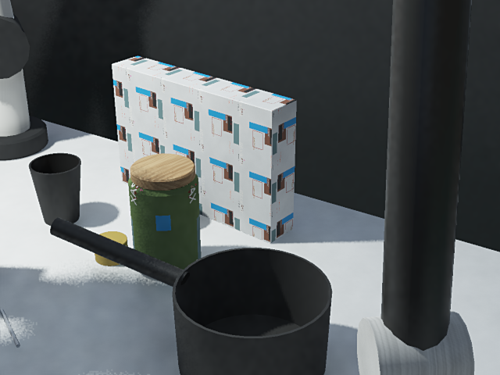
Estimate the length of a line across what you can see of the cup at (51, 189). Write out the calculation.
True size: about 6.2 cm
Endpoints: (35, 191), (80, 186)
Apparent size = sqrt((80 - 35)^2 + (191 - 186)^2) = 45 px
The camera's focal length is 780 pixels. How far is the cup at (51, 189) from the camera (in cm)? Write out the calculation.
Depth = focal length * true size / apparent size = 780 * 6.2 / 45 = 107.5 cm
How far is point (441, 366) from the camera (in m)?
0.68
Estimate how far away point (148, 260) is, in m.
0.87
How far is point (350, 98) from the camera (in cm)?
137.6
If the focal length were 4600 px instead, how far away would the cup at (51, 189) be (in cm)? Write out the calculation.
Depth = focal length * true size / apparent size = 4600 * 6.2 / 45 = 633.8 cm
